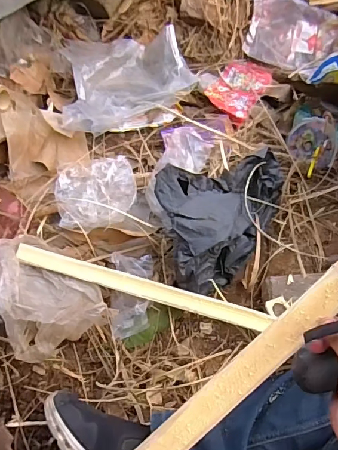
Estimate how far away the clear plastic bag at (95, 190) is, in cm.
67.3
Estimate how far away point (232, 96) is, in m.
0.79
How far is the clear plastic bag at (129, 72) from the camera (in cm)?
78.4
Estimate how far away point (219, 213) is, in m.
0.61
